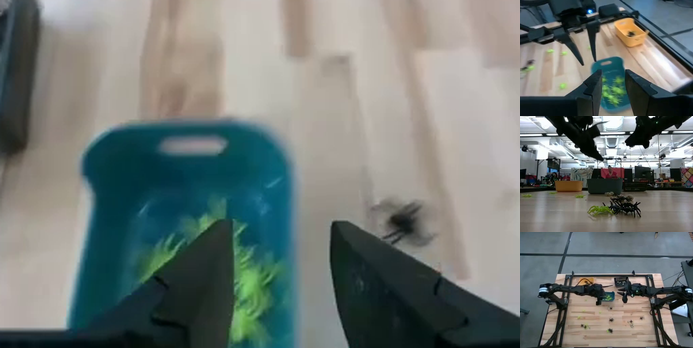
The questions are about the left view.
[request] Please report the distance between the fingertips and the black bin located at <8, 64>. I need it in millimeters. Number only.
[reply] 230
